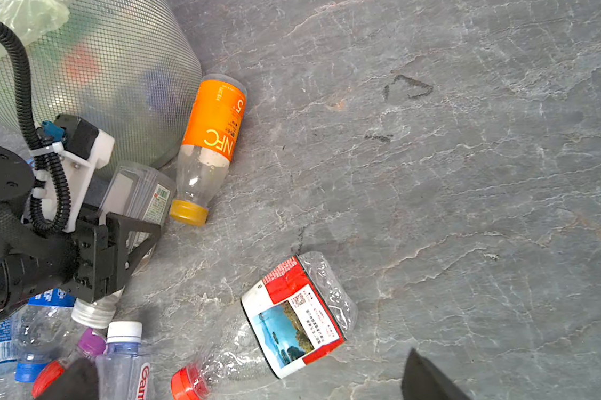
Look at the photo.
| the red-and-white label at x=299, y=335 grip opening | 0.06 m. |
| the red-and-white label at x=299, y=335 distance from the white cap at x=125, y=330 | 0.18 m. |
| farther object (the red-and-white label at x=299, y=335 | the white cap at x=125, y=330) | The white cap. |
